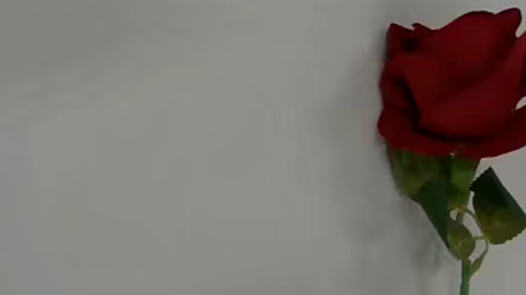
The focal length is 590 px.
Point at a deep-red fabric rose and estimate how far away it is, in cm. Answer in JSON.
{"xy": [470, 82], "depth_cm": 28.1}
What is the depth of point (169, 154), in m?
0.268
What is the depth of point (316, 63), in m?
0.305
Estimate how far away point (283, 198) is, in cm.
29.7
